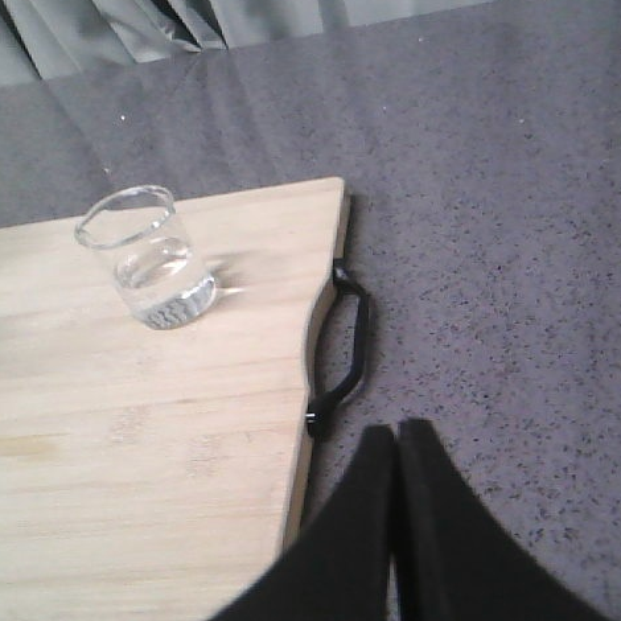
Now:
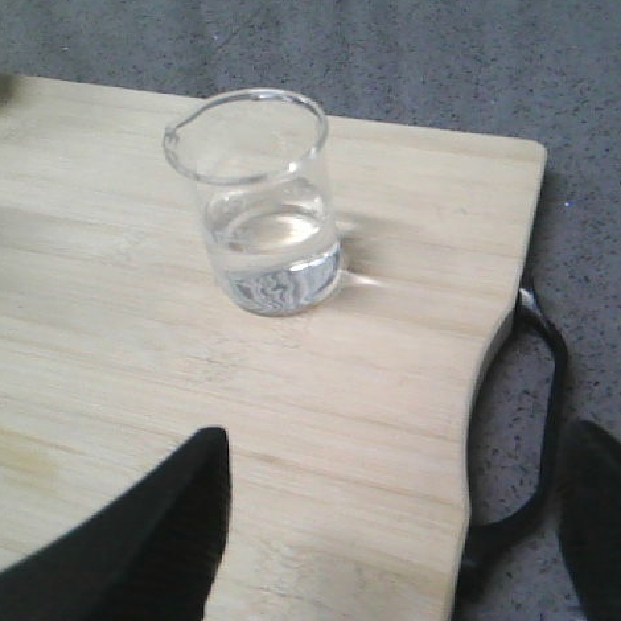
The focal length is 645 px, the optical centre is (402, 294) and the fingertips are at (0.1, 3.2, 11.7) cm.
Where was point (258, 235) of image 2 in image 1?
[152, 277]
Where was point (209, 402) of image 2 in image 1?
[143, 384]
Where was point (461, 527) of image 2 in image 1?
[304, 397]
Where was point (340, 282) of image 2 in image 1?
[216, 296]
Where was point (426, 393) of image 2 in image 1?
[277, 339]
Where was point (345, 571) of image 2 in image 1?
[239, 438]
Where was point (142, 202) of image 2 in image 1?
[75, 288]
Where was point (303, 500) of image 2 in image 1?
[210, 413]
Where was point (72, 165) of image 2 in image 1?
[19, 280]
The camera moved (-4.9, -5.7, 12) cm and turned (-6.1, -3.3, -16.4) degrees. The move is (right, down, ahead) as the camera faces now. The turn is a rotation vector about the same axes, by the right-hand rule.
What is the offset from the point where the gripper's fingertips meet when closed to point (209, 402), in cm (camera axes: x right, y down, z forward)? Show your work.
Match in image 1: (143, 384)
Lens distortion: small
With the camera's turn undone = (143, 384) rotated by (6.1, 3.3, 16.4) degrees = (181, 245)
Disparity in y = 245 - 402 = -157 px
Pixels from centre = 245 - 294 = -49 px
Depth = (focal length * move down - pixels from centre * move ahead) / disparity = (645 * (-5.7) - (-49) * 12) / (-157) = (-3676.5 - (-588)) / (-157) = -3088.5 / (-157) = 19.7 cm
Right of the camera = (x - centre x) * depth / focal length = (209 - 402) * 19.7 / 645 = -5.9 cm
Down from the camera = (y - centre y) * depth / focal length = (402 - 294) * 19.7 / 645 = 3.3 cm
Offset = (right, down, depth) - fingertips = (-5.9, 3.3, 19.7) - (0.1, 3.2, 11.7) = (-6.0, 0.1, 8.0) cm
Would the fingertips close on that exact spot? no
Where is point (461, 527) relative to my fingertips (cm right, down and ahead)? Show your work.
Match in image 1: (304, 397)
Lens distortion: small
With the camera's turn undone = (304, 397) rotated by (6.1, 3.3, 16.4) degrees = (327, 302)
Disparity in y = 302 - 527 = -225 px
Pixels from centre = 302 - 294 = 8 px
Depth = (focal length * move down - pixels from centre * move ahead) / disparity = (645 * (-5.7) - 8 * 12) / (-225) = (-3676.5 - 96) / (-225) = -3772.5 / (-225) = 16.8 cm
Right of the camera = (x - centre x) * depth / focal length = (461 - 402) * 16.8 / 645 = 1.5 cm
Down from the camera = (y - centre y) * depth / focal length = (527 - 294) * 16.8 / 645 = 6.1 cm
Offset = (right, down, depth) - fingertips = (1.5, 6.1, 16.8) - (0.1, 3.2, 11.7) = (1.4, 2.9, 5.1) cm
Would the fingertips close on that exact spot? no
